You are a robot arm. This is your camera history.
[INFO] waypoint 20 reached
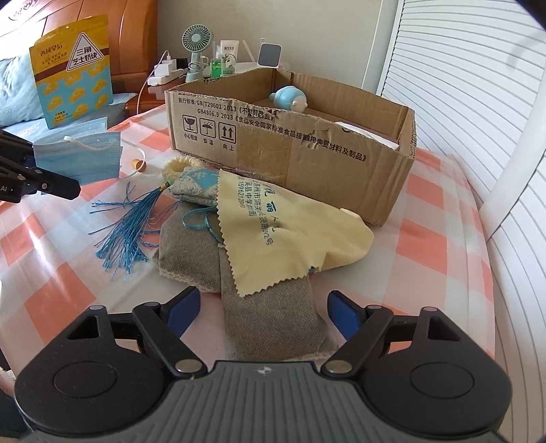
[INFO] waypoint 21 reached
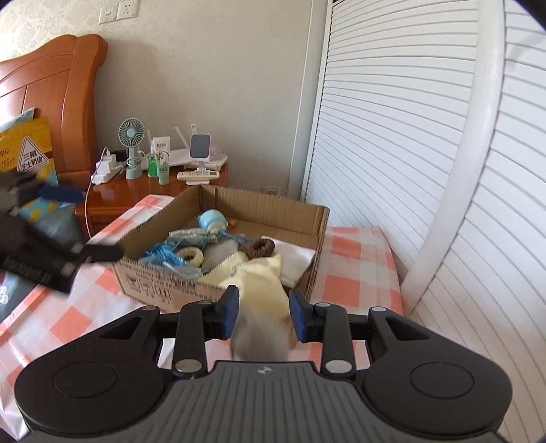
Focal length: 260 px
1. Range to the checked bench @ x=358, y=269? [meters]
0.401 m from the camera.
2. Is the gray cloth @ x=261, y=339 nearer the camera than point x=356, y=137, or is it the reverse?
It's the gray cloth @ x=261, y=339.
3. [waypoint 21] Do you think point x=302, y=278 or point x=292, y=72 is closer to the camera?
That's point x=302, y=278.
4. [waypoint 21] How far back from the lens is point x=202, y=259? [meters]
That's 0.351 m.
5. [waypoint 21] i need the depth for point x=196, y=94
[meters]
Looks like 0.839 m.
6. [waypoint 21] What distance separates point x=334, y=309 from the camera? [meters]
Close to 0.099 m.
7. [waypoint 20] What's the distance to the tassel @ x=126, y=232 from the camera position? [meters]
The camera is 0.187 m from the tassel @ x=126, y=232.
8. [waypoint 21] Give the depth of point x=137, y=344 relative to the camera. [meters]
Maybe 0.067 m.
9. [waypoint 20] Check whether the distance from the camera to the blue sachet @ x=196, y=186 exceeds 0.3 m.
No
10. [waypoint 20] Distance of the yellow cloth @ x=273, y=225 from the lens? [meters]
Approximately 0.168 m.
